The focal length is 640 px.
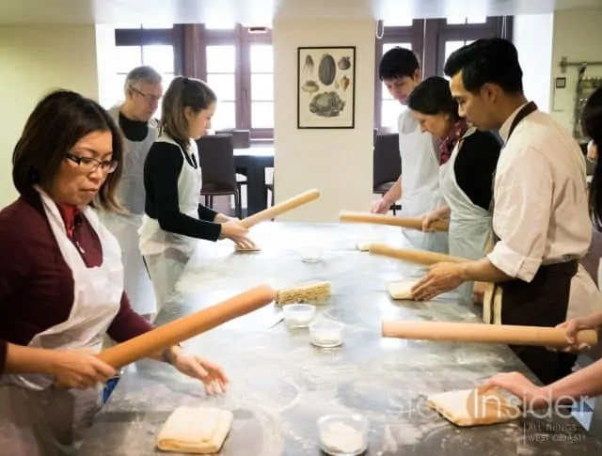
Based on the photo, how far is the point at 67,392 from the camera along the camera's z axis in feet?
4.28

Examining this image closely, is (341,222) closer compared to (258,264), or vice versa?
(258,264)

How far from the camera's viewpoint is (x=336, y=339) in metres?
1.59

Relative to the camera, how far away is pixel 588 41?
4.49 metres

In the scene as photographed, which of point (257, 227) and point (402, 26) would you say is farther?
point (402, 26)

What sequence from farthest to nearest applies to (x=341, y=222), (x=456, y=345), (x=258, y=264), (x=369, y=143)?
1. (x=369, y=143)
2. (x=341, y=222)
3. (x=258, y=264)
4. (x=456, y=345)

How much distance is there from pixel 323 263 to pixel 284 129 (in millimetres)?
2234

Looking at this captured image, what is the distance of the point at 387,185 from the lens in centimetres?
535

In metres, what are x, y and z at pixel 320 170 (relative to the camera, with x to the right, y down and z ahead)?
(0.14, -0.40, 4.52)

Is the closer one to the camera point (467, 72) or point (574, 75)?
point (467, 72)

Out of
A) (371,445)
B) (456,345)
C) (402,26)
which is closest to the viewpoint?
(371,445)

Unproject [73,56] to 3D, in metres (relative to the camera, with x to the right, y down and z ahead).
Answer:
(-1.63, -1.23, 4.59)

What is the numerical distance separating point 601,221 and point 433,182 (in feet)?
5.46

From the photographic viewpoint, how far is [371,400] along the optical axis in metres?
1.30

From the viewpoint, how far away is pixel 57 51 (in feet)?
15.0

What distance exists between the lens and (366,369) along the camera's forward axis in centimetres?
145

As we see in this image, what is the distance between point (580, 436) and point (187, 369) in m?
0.76

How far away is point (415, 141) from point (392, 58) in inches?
16.5

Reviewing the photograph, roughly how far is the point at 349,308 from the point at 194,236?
0.85 meters

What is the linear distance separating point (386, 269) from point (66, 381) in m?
1.35

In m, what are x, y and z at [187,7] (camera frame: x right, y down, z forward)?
(-0.67, -1.31, 3.80)

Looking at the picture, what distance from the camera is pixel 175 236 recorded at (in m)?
2.65

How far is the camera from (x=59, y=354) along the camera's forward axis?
1.19 meters
